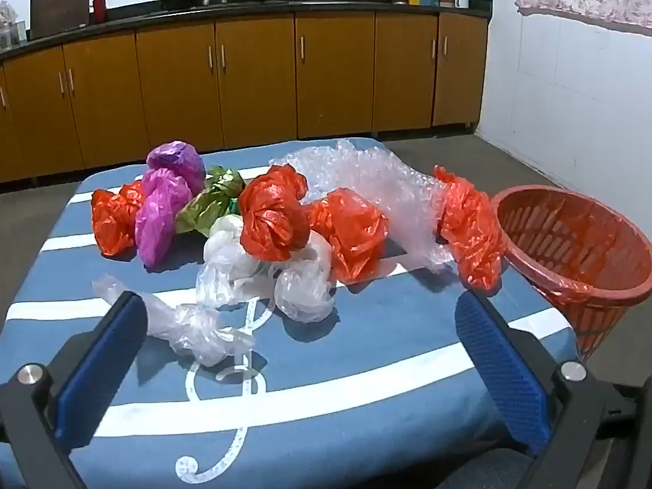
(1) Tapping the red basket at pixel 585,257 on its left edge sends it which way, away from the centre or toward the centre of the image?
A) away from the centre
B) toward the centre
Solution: A
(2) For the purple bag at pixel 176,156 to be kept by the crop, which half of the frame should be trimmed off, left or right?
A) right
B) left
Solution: A
